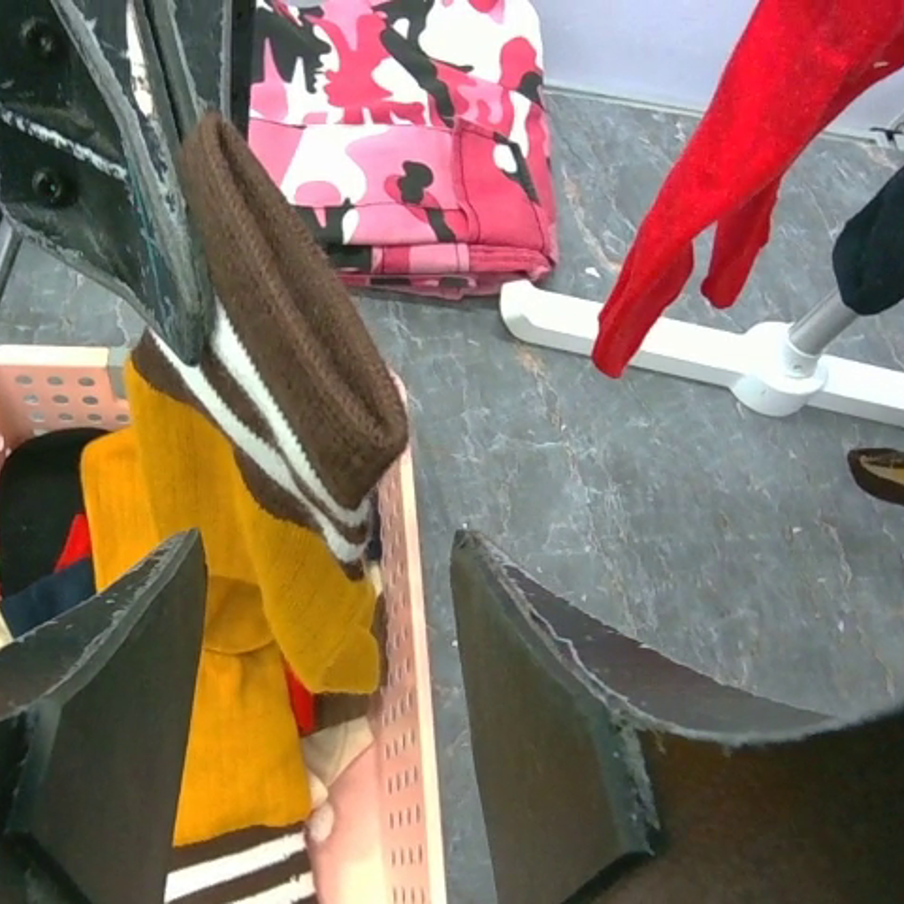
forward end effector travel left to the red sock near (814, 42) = 12 cm
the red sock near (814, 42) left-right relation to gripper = right
